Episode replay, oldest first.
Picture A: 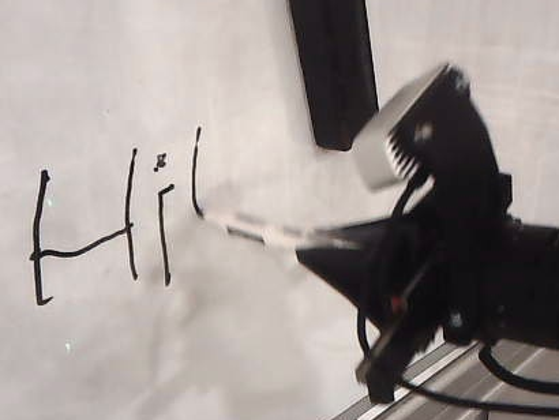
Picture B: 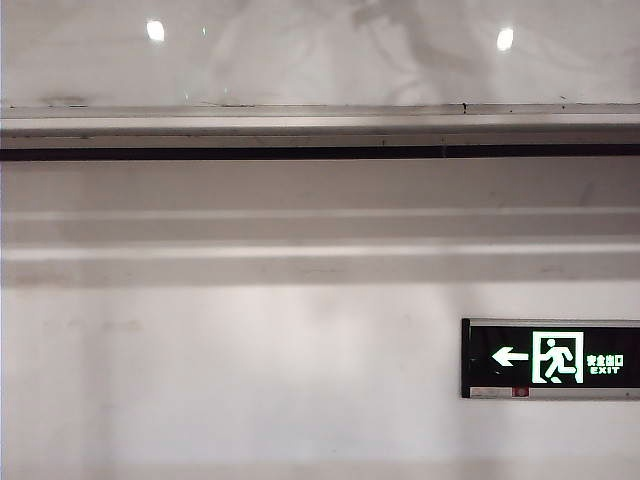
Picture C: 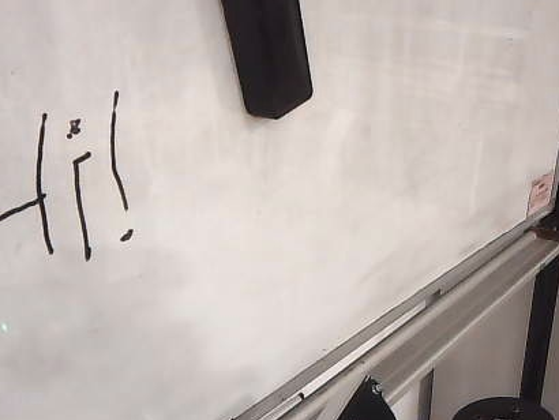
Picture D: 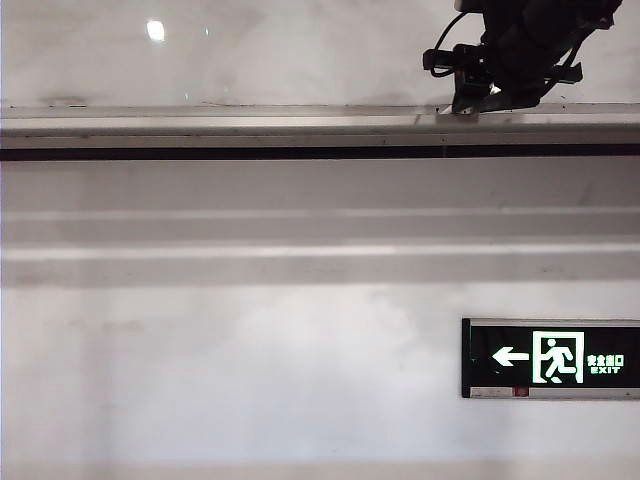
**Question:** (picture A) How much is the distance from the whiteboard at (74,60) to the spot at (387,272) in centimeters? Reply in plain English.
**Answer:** Measured point to point, the whiteboard at (74,60) and the spot at (387,272) are 19.2 centimetres apart.

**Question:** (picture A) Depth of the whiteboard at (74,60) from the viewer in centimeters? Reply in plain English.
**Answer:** The whiteboard at (74,60) appears at a camera distance of 33.1 centimetres.

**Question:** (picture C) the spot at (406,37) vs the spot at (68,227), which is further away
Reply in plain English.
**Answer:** Of the pair the spot at (406,37) and the spot at (68,227), the one farther out is the spot at (406,37).

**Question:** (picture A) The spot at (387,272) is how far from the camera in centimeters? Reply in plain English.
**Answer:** In camera coordinates, the spot at (387,272) has a depth of 29.0 centimetres.

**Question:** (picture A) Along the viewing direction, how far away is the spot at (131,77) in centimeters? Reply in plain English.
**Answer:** As far as I can tell, the spot at (131,77) is 35.5 centimetres from the camera.

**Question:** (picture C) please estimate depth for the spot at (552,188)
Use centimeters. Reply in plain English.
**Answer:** The depth of the spot at (552,188) is 111.8 centimetres.

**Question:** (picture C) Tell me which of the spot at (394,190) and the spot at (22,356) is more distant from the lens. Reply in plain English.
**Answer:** Given the spot at (394,190) and the spot at (22,356), the farther one from the lens is the spot at (394,190).

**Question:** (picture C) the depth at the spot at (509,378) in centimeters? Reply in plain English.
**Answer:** Seen from the camera, the spot at (509,378) lies at a depth of 128.6 centimetres.

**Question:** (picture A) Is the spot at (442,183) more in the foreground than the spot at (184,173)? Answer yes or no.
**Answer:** yes

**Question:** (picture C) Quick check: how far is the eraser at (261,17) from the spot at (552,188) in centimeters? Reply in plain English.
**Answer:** The distance separating the eraser at (261,17) and the spot at (552,188) is roughly 87.2 centimetres.

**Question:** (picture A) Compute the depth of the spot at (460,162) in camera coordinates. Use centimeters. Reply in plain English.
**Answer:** The camera depth at the spot at (460,162) is 26.3 centimetres.

